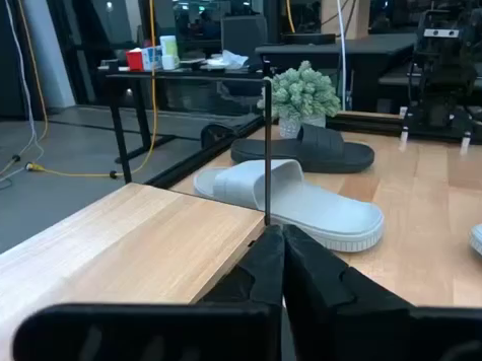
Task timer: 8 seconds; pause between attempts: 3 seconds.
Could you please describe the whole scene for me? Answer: A pale slide sandal and a dark one sit on a light wood-look surface, with a leafy green plant in a white pot behind them. Black gripper parts show at the bottom of the view. In the background there are dark tables, hanging cables and assorted items in an indoor workspace.
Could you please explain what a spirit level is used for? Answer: A spirit level is used to check whether a surface is perfectly horizontal or vertical.
How far in front of the end effector tip, along its axis, is the point at (x=95, y=253) (cm)? Answer: 16.3
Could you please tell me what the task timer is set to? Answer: The task timer is set to 8 seconds.
What vertical correction in the tool frame aligns the tool tip with the point at (x=95, y=253) (cm)? Positive means up. Answer: -10.5
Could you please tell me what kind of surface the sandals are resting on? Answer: A light wood-look surface.
Where does the point at (x=95, y=253) sit laterally compared with the fingertips (cm)? Use signs: + is right. Answer: -15.2
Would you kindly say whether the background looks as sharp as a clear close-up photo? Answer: No, it looks somewhat soft.
